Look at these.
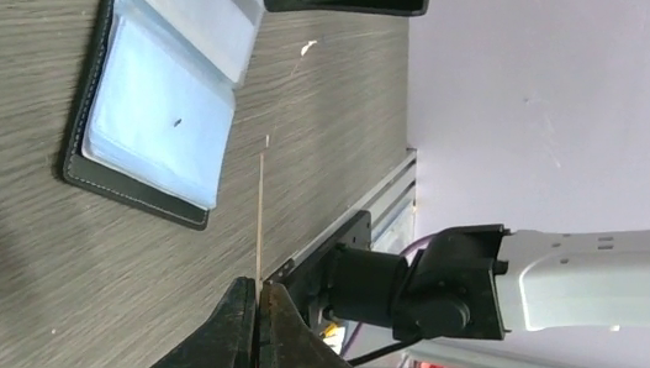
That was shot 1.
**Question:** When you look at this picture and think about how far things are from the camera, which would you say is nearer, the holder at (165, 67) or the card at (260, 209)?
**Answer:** the holder

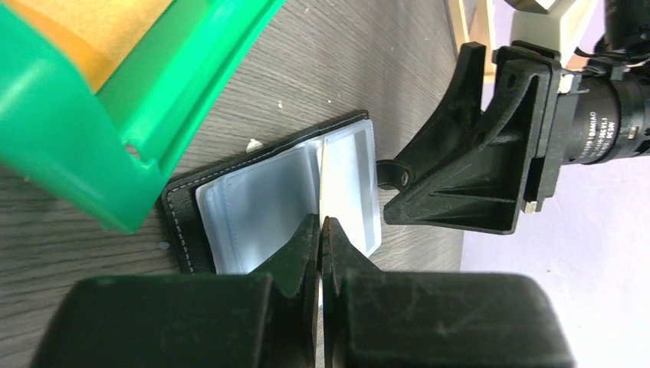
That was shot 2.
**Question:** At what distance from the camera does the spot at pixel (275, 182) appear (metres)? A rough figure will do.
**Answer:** 0.15 metres

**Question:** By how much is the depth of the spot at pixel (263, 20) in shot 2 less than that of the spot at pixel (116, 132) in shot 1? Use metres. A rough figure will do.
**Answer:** 0.11 metres

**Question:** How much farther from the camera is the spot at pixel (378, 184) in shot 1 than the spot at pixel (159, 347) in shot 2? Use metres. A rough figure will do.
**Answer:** 0.57 metres

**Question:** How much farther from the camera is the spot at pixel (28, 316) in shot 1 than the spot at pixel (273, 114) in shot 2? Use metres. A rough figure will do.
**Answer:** 0.03 metres

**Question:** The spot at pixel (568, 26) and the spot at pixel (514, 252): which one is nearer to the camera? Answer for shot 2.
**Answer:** the spot at pixel (568, 26)

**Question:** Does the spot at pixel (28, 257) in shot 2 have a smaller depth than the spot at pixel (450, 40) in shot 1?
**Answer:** yes

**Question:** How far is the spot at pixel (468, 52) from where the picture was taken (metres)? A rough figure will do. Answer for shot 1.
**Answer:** 0.67 metres

